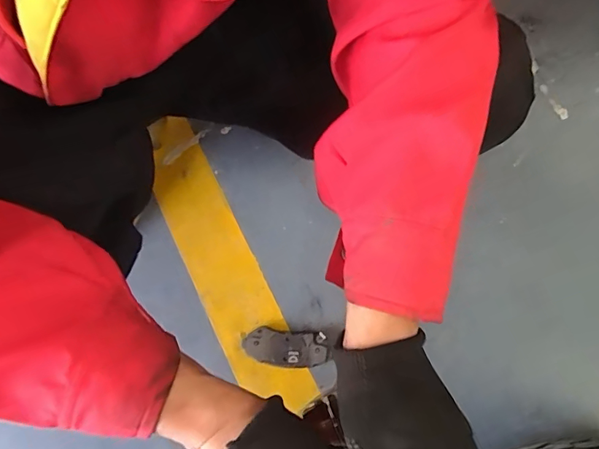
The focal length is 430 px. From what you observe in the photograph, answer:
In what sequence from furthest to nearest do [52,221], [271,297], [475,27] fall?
[271,297] > [52,221] > [475,27]

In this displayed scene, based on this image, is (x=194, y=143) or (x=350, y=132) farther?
(x=194, y=143)

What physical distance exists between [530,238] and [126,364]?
64.6 cm

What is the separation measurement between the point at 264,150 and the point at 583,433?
0.637 metres

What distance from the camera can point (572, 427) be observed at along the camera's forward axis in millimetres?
587

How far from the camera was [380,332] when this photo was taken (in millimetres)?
242

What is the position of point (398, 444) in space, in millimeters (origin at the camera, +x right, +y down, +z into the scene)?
(49, 110, 212)

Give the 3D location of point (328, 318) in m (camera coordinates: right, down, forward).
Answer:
(0.044, 0.138, 0.636)

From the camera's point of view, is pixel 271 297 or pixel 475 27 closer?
pixel 475 27

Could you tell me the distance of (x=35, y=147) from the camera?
40.5 centimetres

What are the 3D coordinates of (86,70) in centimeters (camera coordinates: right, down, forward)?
(-12.7, -9.2, 27.1)

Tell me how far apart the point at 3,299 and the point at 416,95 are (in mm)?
251

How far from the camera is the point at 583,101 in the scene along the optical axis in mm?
696

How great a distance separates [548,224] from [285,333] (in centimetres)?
46.2

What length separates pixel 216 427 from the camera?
0.252 m

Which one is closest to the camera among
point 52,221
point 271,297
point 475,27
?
point 475,27

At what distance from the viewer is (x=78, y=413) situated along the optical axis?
0.253 metres

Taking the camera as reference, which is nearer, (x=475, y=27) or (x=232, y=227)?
(x=475, y=27)

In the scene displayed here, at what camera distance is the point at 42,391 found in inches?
9.80

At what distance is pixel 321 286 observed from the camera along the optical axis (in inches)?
25.50

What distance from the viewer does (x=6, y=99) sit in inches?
15.72

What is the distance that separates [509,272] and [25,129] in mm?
671

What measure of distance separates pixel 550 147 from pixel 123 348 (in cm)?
71.4
